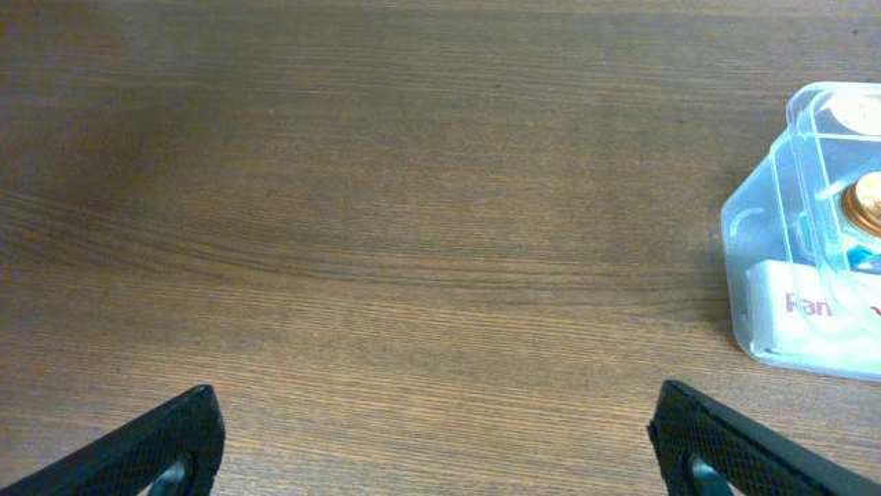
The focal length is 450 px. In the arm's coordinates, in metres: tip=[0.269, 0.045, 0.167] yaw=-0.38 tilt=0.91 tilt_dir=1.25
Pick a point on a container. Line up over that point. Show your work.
Container: pixel (830, 335)
Where the gripper would land: (461, 444)
Gap right in the image ≈ 0.203 m
Gap up in the image ≈ 0.053 m
Image right, in the arm's axes = (cos(yaw), sin(yaw)) = (cos(-0.38), sin(-0.38)) = (0.929, -0.371)
Image up, in the arm's axes = (-sin(yaw), cos(yaw)) = (0.371, 0.929)
Move = gap right * image right + gap up * image up = 0.203 * (0.929, -0.371) + 0.053 * (0.371, 0.929) = (0.208, -0.026) m
Goal = tip + move = (0.269, 0.045) + (0.208, -0.026) = (0.477, 0.019) m
Distance to move = sqrt(0.208^2 + (-0.026)^2) = 0.210 m
Lined up already (within 0.02 m)? 0.210 >= 0.02, so no
